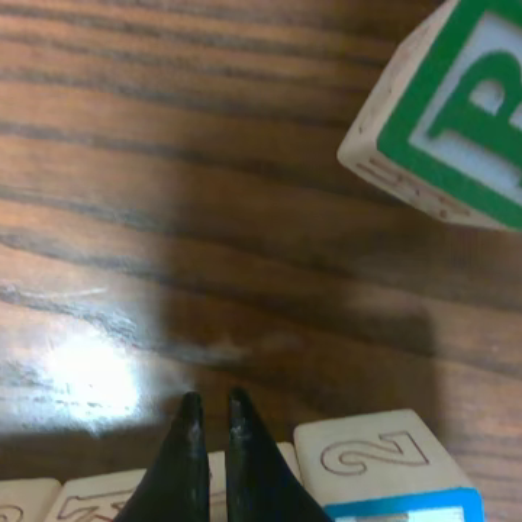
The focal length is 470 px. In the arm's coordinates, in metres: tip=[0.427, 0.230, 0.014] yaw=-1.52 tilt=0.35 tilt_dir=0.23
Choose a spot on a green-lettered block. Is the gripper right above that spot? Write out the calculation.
Green-lettered block: pixel (500, 93)
Where the gripper would land: (206, 394)
Gap right in the picture ≈ 0.048 m
Gap up in the picture ≈ 0.063 m
Picture right, in the arm's axes = (cos(yaw), sin(yaw)) = (cos(-1.52), sin(-1.52)) = (0.051, -0.999)
Picture up, in the arm's axes = (-sin(yaw), cos(yaw)) = (0.999, 0.051)
Move = gap right × picture right + gap up × picture up = 0.048 × (0.051, -0.999) + 0.063 × (0.999, 0.051) = (0.065, -0.045) m
New position = tip + move = (0.427, 0.230) + (0.065, -0.045) = (0.492, 0.185) m
Length of the move = √(0.065² + (-0.045)²) = 0.079 m
Lined up (within 0.02 m)? 0.079 ≥ 0.02, so no
